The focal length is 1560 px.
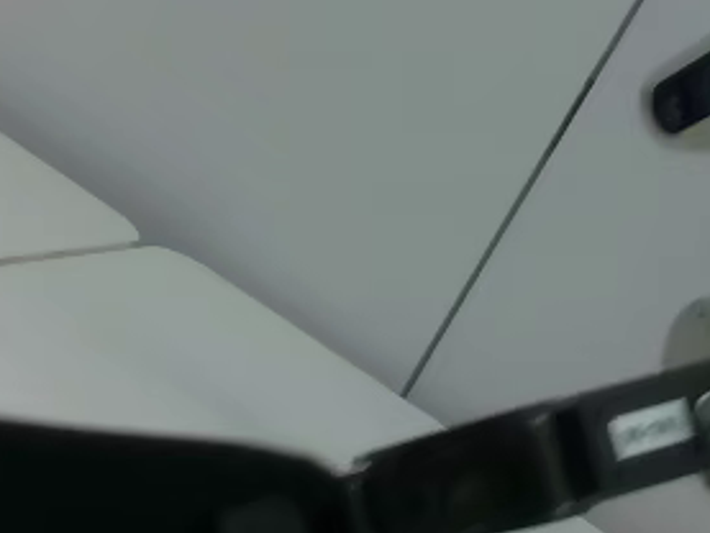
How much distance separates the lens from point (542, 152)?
0.841 m

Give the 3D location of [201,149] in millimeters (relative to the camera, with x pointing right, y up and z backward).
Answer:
(-89, 68, -899)

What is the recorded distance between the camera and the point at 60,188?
2.856 feet

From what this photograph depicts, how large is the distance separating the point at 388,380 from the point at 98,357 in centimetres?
23.7

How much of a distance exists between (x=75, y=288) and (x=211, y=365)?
7.4 centimetres

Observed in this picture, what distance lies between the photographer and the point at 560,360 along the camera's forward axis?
0.849 meters

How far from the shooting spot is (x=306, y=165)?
88.1 centimetres

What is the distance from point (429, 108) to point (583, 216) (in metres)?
0.102

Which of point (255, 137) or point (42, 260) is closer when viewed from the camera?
point (42, 260)

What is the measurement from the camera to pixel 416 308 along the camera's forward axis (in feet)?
2.854

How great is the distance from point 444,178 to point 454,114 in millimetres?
36

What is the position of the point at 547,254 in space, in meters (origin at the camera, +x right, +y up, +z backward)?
(0.103, 0.006, -0.845)

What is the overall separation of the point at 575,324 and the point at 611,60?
142 mm

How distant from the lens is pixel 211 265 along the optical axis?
0.903m

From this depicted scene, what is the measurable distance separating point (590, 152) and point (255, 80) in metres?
0.194

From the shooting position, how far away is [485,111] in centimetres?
84.7

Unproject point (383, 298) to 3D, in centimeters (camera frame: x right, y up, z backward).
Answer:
(1.6, -1.8, -87.5)

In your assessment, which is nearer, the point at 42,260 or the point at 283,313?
the point at 42,260

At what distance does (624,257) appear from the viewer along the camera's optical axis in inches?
32.82

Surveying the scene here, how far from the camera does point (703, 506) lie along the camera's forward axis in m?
0.831
